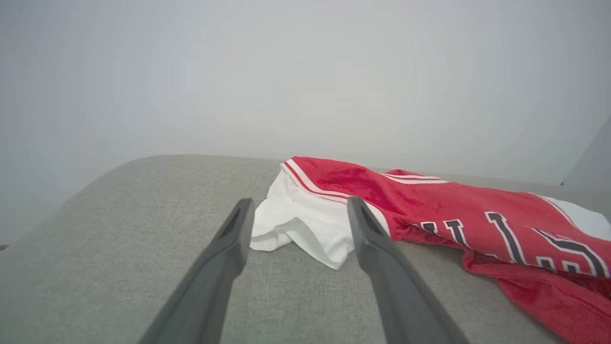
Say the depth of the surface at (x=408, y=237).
0.231 m.

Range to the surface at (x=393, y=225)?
0.225 m.

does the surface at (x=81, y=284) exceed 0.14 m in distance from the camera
Yep.

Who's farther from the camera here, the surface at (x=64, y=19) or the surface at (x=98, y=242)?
The surface at (x=64, y=19).

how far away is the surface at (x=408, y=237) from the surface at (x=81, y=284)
0.304 m.

